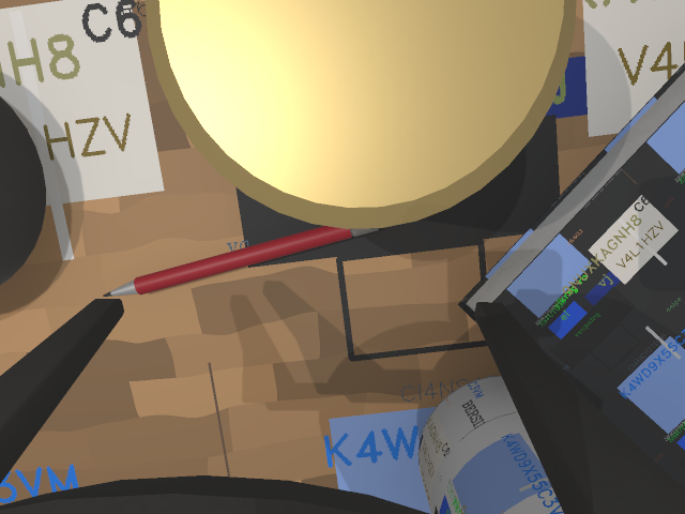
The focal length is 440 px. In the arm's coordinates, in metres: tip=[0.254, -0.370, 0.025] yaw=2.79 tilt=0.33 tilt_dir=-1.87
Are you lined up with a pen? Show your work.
Pen: pixel (237, 259)
Where the gripper would land: (316, 266)
Error right in the picture ~ -0.032 m
Error up in the picture ~ 0.004 m
Picture right, in the arm's axes = (cos(yaw), sin(yaw)) = (cos(2.79), sin(2.79)) = (-0.939, 0.344)
Picture up, in the arm's axes = (-sin(yaw), cos(yaw)) = (-0.344, -0.939)
Move = error right * picture right + error up * picture up = -0.032 * (-0.939, 0.344) + 0.004 * (-0.344, -0.939) = (0.029, -0.015) m
Goal = tip + move = (0.254, -0.370) + (0.029, -0.015) = (0.283, -0.385) m
Distance to move = sqrt(0.029**2 + (-0.015)**2) = 0.033 m
Lined up (within 0.02 m)? 0.033 >= 0.02, so no
